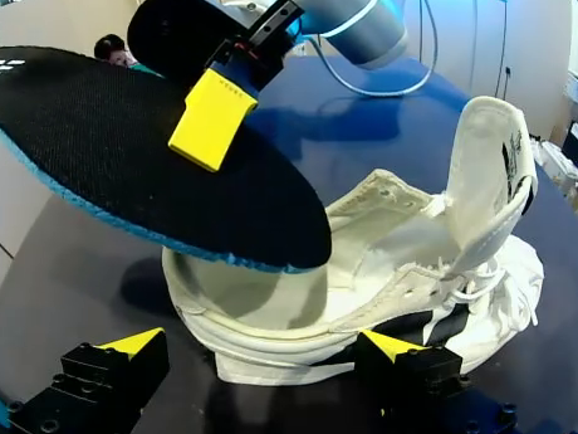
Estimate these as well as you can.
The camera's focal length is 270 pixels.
Question: Who is nearer to the camera, the spot at (346, 396) or the spot at (142, 325)?
Answer: The spot at (346, 396).

Question: Using depth, how far is the spot at (294, 92) from the spot at (407, 53)?
Answer: 177.9 centimetres.

Question: Find how much deeper the spot at (407, 53) is than the spot at (294, 92) in this image.
Answer: 111.2 centimetres.

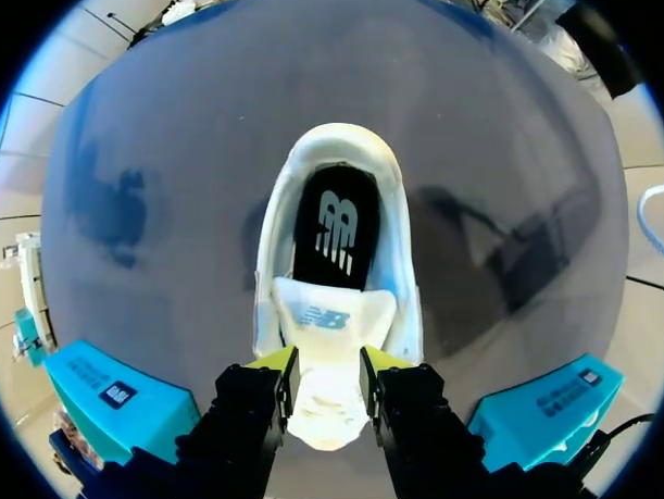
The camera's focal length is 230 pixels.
Question: Using depth, how far is the spot at (176, 226) from the spot at (475, 249)?
Answer: 32.2 centimetres.

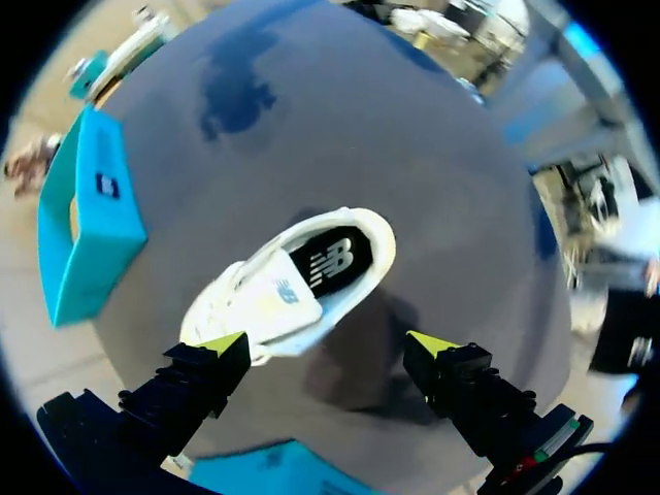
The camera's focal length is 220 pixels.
Question: Using depth, how far is the spot at (389, 272) from the tongue seen at (277, 297)?
Answer: 15.4 centimetres.

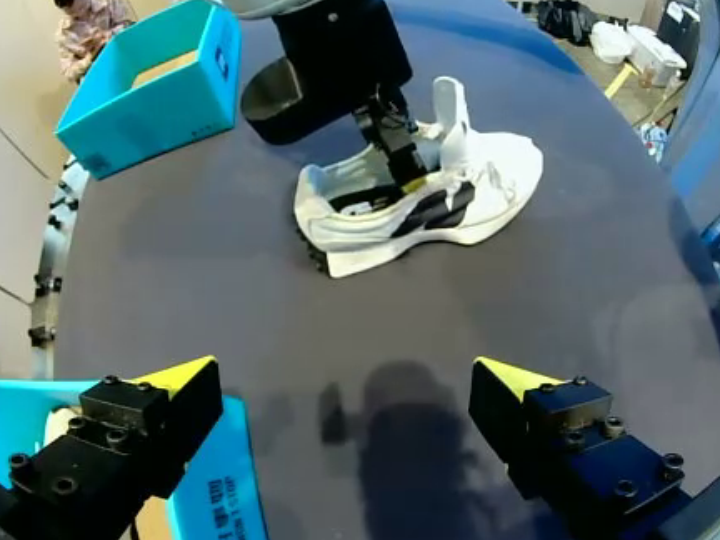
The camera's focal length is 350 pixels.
Question: Using depth, how far is the shoe seen at (484, 182) from the spot at (575, 132)?
Answer: 24.7 centimetres.

